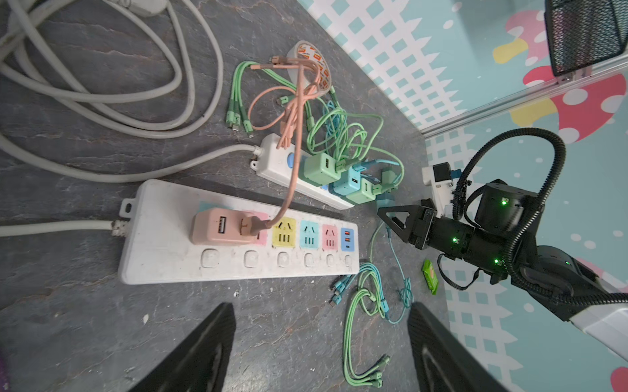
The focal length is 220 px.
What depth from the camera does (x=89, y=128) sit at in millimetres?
188

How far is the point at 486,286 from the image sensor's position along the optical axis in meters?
0.680

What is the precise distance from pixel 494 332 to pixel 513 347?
4.8cm

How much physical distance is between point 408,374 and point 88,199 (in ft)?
1.916

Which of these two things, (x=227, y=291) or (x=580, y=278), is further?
(x=580, y=278)

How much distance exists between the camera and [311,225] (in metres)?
0.305

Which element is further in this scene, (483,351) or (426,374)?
(483,351)

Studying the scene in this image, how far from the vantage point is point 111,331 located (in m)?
0.178

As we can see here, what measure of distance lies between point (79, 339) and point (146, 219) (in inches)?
3.45

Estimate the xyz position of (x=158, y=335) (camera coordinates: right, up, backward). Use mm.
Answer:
(-133, -111, -196)

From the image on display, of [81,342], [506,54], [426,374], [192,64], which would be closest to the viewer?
[426,374]

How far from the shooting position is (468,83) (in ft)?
2.216

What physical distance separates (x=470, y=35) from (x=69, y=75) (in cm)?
74.2

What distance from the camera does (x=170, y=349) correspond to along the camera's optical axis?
20.0 cm

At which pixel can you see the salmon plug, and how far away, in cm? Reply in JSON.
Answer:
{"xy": [217, 226], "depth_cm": 17.4}

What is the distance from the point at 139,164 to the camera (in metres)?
0.208

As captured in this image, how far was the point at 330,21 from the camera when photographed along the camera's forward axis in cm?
50.3

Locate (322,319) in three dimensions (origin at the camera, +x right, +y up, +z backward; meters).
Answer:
(0.013, -0.169, -0.329)

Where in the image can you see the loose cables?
(367, 283)
